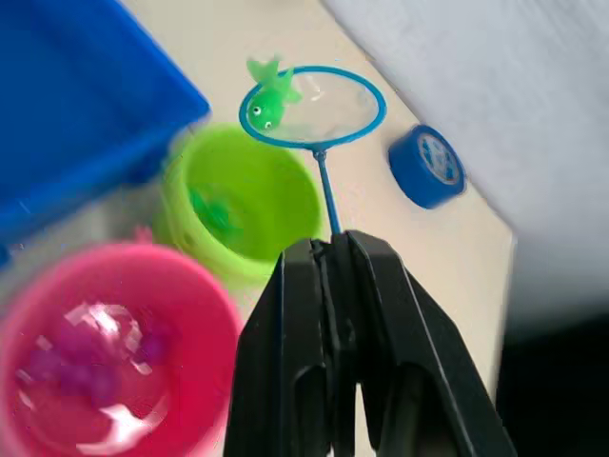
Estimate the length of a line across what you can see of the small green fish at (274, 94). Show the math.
True size ≈ 2.3 cm
Edges: (256, 94), (299, 94)
Apparent size = 299 - 256 = 43 px
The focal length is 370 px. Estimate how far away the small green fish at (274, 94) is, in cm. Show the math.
Depth = focal length * true size / apparent size = 370 * 2.3 / 43 = 19.8 cm
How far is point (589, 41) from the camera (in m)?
0.506
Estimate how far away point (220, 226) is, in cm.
29.3
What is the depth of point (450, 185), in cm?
51.9
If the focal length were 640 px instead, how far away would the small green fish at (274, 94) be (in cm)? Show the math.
Depth = focal length * true size / apparent size = 640 * 2.3 / 43 = 34.2 cm
